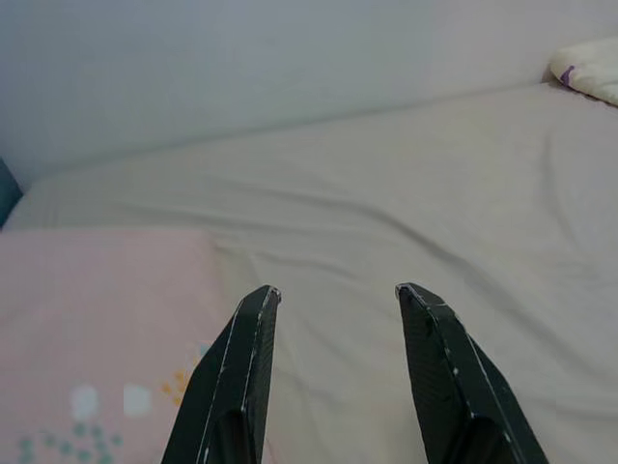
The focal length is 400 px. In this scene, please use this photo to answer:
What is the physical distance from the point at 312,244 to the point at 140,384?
327 mm

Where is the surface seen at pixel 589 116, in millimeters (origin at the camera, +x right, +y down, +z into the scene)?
(602, -253, 846)

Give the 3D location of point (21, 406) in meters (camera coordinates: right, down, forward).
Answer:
(-0.188, 0.112, 0.255)

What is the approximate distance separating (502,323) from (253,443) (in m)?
0.441

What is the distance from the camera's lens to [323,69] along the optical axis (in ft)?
2.742

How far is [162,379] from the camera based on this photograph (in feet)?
0.965

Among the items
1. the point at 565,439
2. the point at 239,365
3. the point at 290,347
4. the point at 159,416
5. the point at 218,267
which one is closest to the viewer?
the point at 239,365

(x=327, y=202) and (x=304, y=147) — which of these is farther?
(x=304, y=147)

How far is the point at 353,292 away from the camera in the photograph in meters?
0.497

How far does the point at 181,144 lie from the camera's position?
846 mm

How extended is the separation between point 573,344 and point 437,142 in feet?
1.579

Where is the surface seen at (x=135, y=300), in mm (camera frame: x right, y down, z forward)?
(-160, 61, 357)

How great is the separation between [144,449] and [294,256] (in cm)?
33.5

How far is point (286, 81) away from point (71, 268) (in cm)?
60.1

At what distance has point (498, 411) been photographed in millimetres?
67

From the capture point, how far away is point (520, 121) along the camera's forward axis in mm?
844

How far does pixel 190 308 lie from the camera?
380 millimetres

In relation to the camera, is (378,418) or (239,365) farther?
(378,418)

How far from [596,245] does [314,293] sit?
392 millimetres

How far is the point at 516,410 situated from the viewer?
0.221 ft

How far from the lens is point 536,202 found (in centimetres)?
61.7

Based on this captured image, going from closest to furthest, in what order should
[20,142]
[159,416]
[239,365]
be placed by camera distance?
[239,365], [159,416], [20,142]

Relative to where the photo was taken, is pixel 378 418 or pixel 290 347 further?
pixel 290 347
